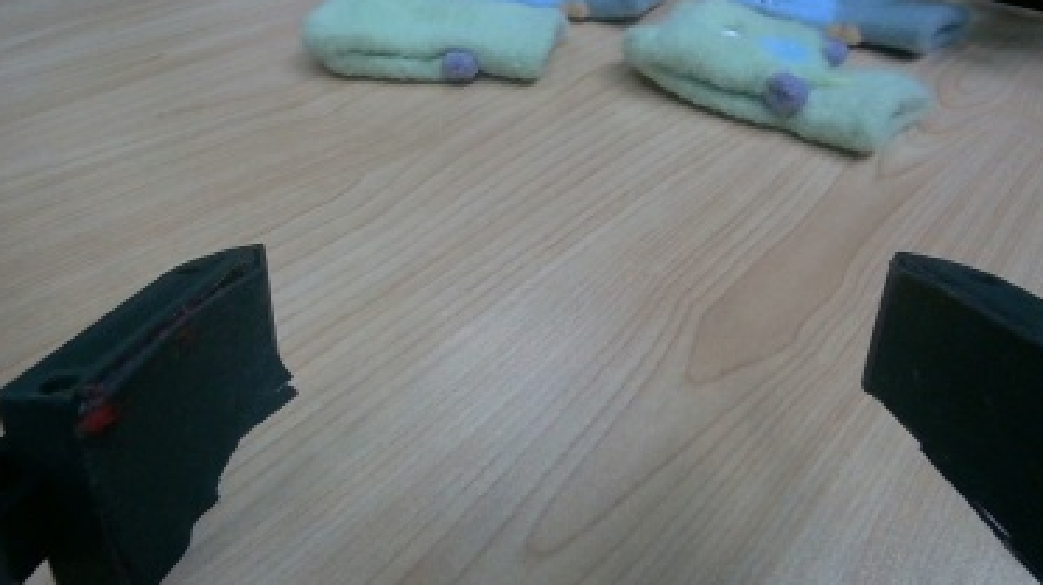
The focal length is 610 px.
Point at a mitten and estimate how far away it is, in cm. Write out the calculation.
Pixel: (390, 32)
Edge pixels: (306, 21), (551, 48)
Apparent size = sqrt((551 - 306)**2 + (48 - 21)**2) = 246 px
Real size ~ 10.8 cm
Distance from the camera = focal length * real size / apparent size = 610 * 10.8 / 246 = 26.8 cm
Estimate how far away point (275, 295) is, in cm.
17.2
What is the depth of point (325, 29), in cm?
26.3
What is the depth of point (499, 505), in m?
0.128
